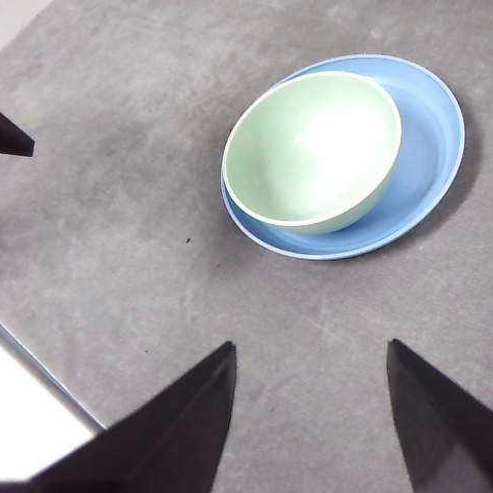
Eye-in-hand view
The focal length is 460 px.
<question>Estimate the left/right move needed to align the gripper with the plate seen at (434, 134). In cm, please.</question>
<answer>Right: 10.1 cm</answer>
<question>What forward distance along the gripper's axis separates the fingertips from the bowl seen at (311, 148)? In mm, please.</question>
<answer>Approx. 294 mm</answer>
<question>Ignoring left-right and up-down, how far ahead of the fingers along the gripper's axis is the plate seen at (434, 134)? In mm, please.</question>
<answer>Approx. 277 mm</answer>
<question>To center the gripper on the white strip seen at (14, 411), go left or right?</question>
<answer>Left</answer>
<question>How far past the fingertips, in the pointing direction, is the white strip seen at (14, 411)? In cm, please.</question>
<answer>Approx. 19.8 cm</answer>
